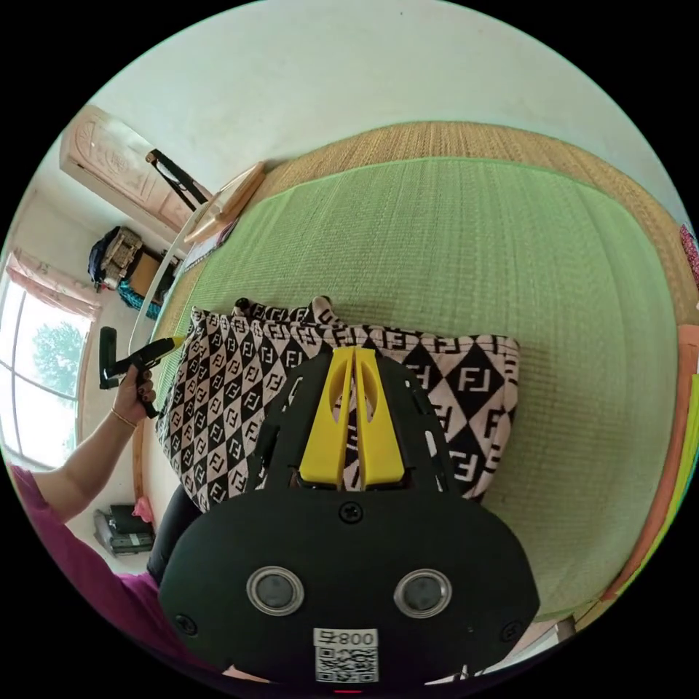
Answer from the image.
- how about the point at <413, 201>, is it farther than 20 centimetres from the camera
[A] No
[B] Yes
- B
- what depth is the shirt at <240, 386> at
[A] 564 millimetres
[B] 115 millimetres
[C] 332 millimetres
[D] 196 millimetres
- C
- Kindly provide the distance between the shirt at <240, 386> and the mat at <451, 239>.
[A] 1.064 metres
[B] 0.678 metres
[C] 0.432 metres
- C
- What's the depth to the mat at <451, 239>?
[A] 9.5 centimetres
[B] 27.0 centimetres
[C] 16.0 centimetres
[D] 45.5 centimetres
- B
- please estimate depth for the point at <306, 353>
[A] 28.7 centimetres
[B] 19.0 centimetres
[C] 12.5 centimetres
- A
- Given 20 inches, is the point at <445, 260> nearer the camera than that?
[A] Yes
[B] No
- A
